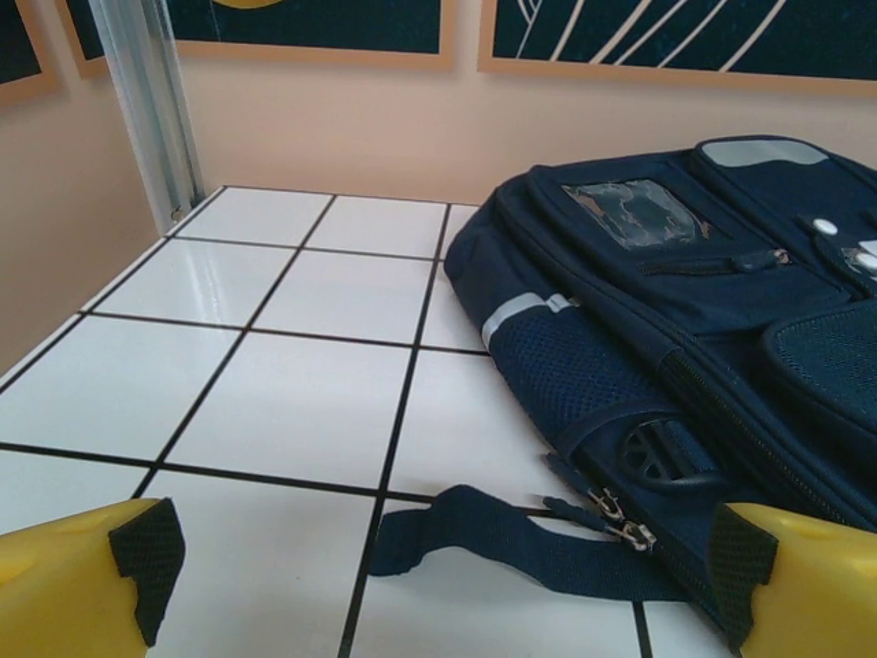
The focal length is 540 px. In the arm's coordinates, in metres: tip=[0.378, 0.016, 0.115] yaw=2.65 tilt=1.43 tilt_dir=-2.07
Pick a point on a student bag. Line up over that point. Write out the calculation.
Student bag: pixel (658, 274)
Spot straight below the gripper: below the image
Offset right in the image ~ 0.107 m
Offset up in the image ~ 0.173 m
Image right, in the arm's axes = (cos(yaw), sin(yaw)) = (cos(2.65), sin(2.65)) = (-0.882, 0.472)
Image up, in the arm's axes = (-sin(yaw), cos(yaw)) = (-0.472, -0.882)
Move = offset right * image right + offset up * image up = 0.107 * (-0.882, 0.472) + 0.173 * (-0.472, -0.882) = (-0.176, -0.102) m
Goal = tip + move = (0.378, 0.016) + (-0.176, -0.102) = (0.202, -0.086) m
Length of the move = sqrt((-0.176)**2 + (-0.102)**2) = 0.203 m
Lined up to begin with (within 0.02 m)? 0.203 >= 0.02, so no
